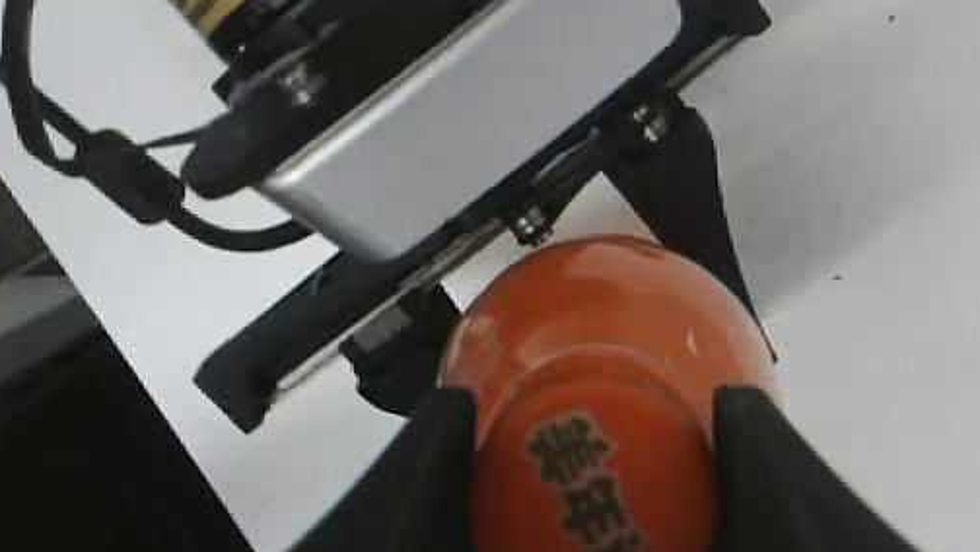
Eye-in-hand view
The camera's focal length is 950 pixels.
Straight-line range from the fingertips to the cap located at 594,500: 1.8 cm.
